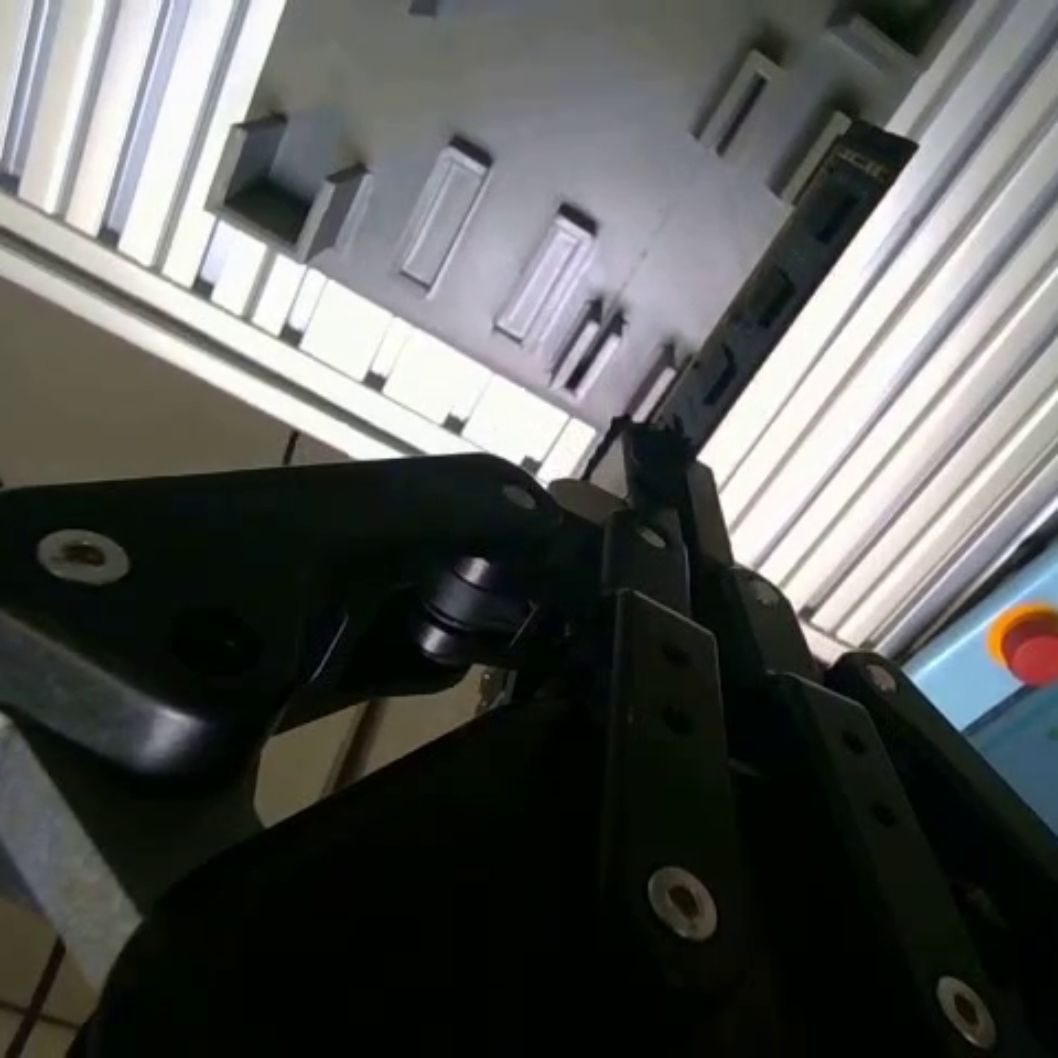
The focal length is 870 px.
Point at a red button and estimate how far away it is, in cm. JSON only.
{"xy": [1039, 655], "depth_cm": 38.8}
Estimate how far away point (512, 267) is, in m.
0.352
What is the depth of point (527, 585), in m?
0.107
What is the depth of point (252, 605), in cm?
7.5
